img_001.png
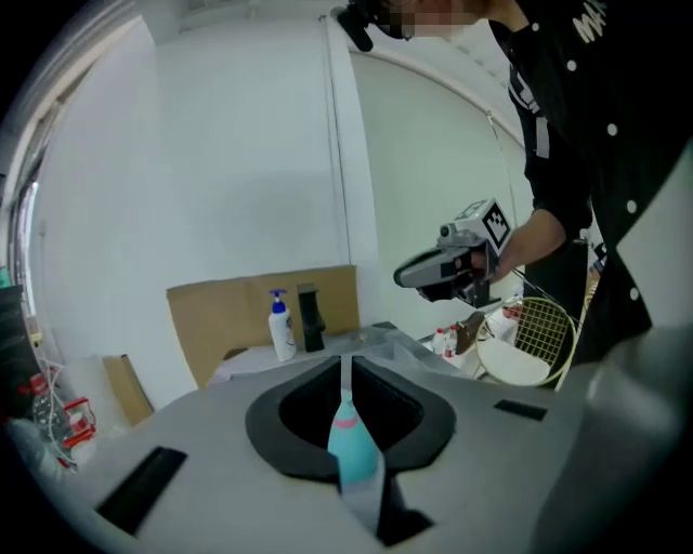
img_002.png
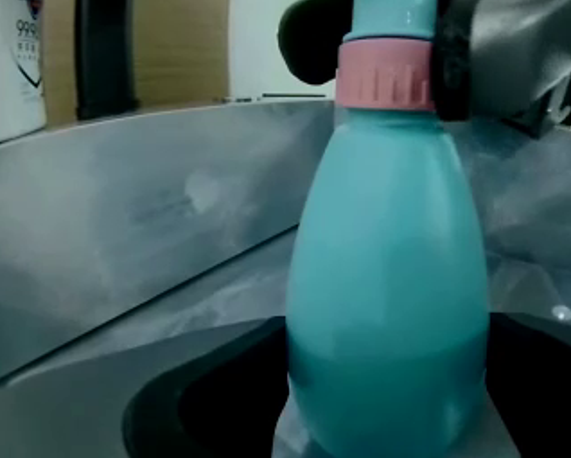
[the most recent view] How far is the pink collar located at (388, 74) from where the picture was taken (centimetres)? 5.0 cm
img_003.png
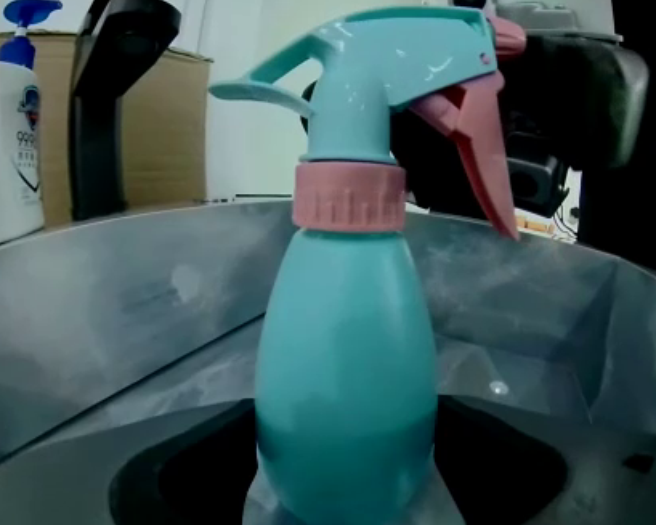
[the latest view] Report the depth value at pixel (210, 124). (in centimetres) 30.8 cm
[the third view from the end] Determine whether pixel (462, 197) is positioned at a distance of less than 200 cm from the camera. yep
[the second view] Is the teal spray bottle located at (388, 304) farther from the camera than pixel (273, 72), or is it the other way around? pixel (273, 72)
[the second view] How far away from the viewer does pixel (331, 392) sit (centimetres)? 7.3 cm
